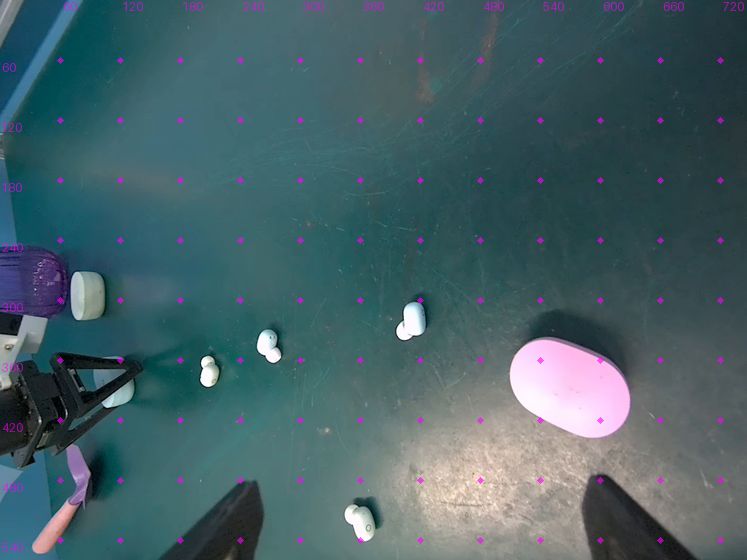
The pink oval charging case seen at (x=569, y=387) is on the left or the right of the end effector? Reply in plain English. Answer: Right!
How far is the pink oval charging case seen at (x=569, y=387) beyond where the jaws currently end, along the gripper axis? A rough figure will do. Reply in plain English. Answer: 83 mm more.
